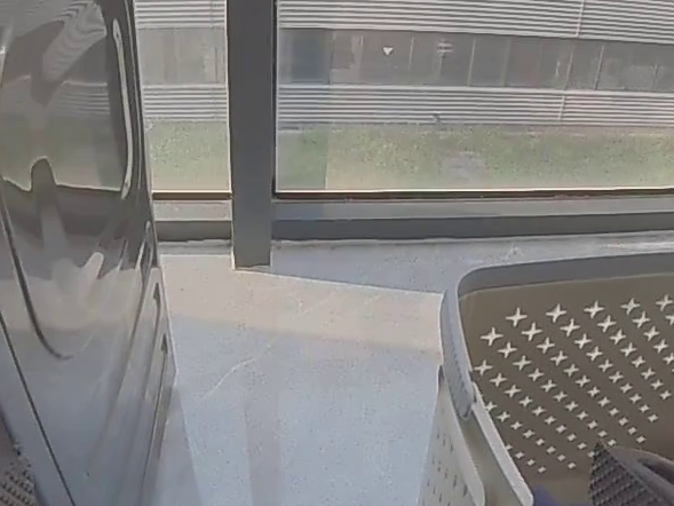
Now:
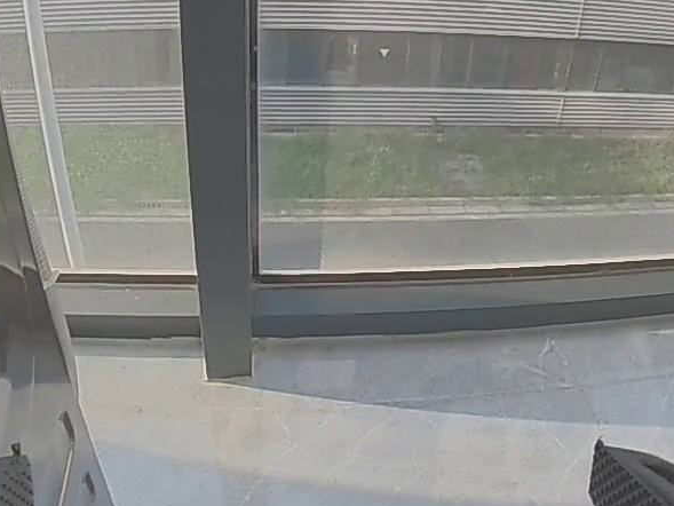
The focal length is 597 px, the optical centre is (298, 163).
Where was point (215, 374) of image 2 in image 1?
[241, 265]
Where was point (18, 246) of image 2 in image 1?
[134, 93]
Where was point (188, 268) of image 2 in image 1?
[221, 187]
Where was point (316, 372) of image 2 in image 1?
[322, 264]
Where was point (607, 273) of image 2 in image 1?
[565, 197]
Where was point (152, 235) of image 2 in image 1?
[190, 156]
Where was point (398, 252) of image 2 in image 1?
[389, 174]
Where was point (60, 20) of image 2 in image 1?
out of view
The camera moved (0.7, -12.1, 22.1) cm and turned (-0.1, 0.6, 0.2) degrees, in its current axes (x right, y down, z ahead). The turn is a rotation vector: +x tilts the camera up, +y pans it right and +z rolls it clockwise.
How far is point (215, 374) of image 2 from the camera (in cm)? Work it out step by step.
Match in image 1: (241, 265)
Lens distortion: too large to triangulate
Estimated depth ≈ 79.9 cm
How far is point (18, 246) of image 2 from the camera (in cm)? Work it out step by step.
Match in image 1: (134, 93)
Lens distortion: too large to triangulate
Estimated depth ≈ 34.9 cm
